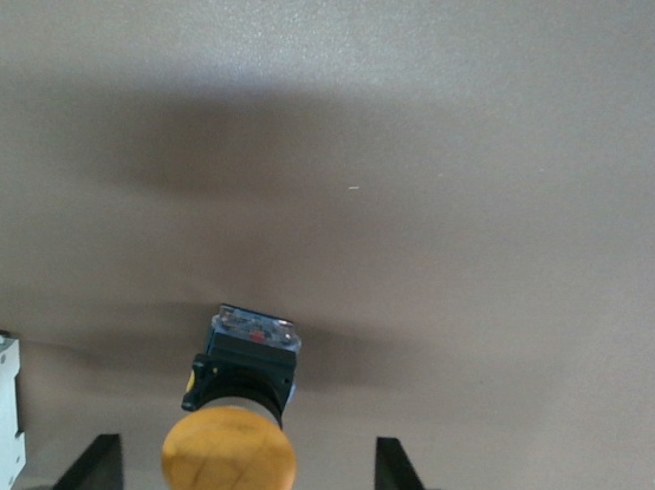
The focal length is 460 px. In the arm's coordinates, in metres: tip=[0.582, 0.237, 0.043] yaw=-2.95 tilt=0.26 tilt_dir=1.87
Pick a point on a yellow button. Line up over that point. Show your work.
Yellow button: at (231, 464)
Where the gripper would land: (253, 451)
Error right in the picture ≈ -0.005 m
Error up in the picture ≈ 0.023 m (measured in the arm's xy plane; from this camera angle, the point appears below the landing spot)
Picture right, in the arm's axes = (cos(yaw), sin(yaw)) = (cos(-2.95), sin(-2.95)) = (-0.982, -0.190)
Picture up, in the arm's axes = (-sin(yaw), cos(yaw)) = (0.190, -0.982)
Move = error right * picture right + error up * picture up = -0.005 * (-0.982, -0.190) + 0.023 * (0.190, -0.982) = (0.009, -0.022) m
Goal = tip + move = (0.582, 0.237) + (0.009, -0.022) = (0.591, 0.215) m
Length of the move = sqrt(0.009^2 + (-0.022)^2) = 0.024 m
Lined up before the move (within 0.02 m)? 0.024 >= 0.02, so no
